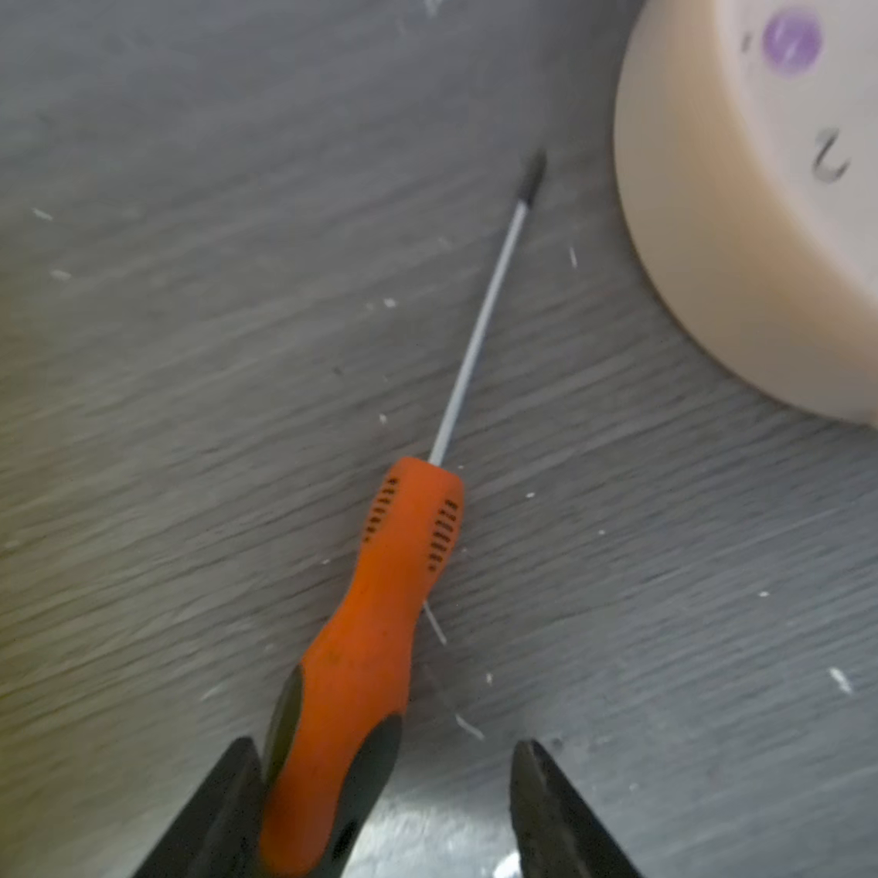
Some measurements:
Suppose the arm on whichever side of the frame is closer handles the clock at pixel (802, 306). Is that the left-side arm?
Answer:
No.
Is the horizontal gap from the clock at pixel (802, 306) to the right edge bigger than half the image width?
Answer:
No.
